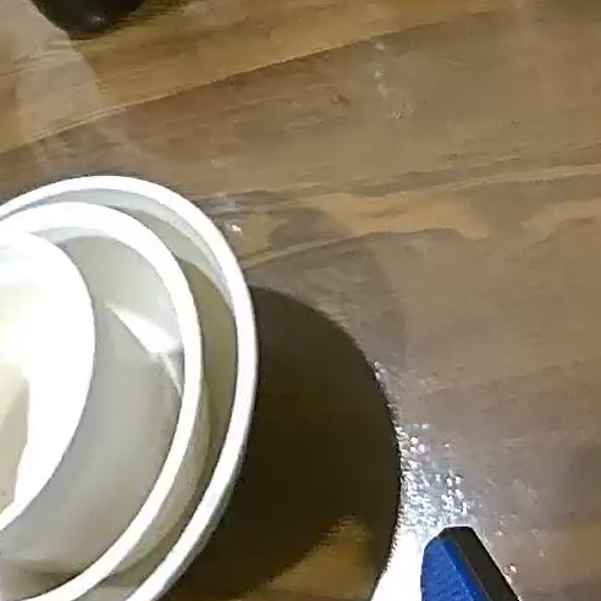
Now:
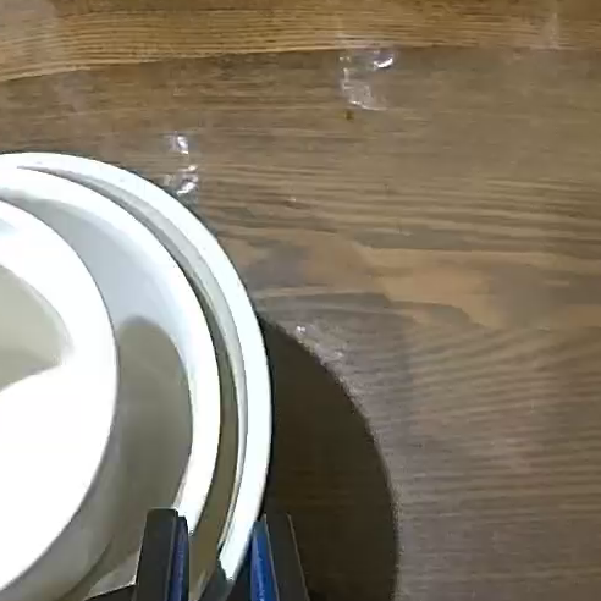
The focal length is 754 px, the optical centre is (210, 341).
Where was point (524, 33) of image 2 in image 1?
[482, 1]
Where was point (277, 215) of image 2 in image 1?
[292, 189]
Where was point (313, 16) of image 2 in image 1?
[304, 28]
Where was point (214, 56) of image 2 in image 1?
[227, 78]
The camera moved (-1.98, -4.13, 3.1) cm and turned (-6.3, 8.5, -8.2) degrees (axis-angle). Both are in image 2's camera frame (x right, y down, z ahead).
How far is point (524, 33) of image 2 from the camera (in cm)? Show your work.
Match in image 1: (482, 1)
Lens distortion: too large to triangulate
Depth by eye ≈ 22.6 cm
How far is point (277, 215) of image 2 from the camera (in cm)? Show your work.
Match in image 1: (292, 189)
Lens distortion: small
Without the rotation = (292, 189) rotated by (6.3, -8.5, 8.2) degrees = (208, 108)
Shift in y = 108 − 215 = -107 px
Pixels from centre = 108 − 341 = -233 px
Depth = (focal length × move down − pixels from centre × move ahead) ÷ shift = (754 × (-4.13) − (-233) × 3.1) ÷ (-107) = (-3114.02 − (-722.3)) ÷ (-107) = -2391.72 ÷ (-107) = 22.4 cm
